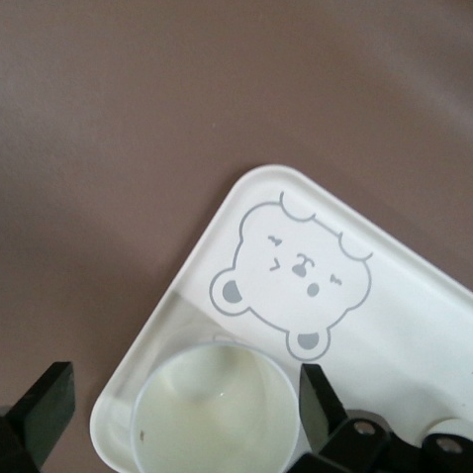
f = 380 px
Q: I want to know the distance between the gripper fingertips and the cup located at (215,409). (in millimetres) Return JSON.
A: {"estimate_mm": 87}
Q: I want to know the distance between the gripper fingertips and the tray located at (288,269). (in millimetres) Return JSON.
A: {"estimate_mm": 117}
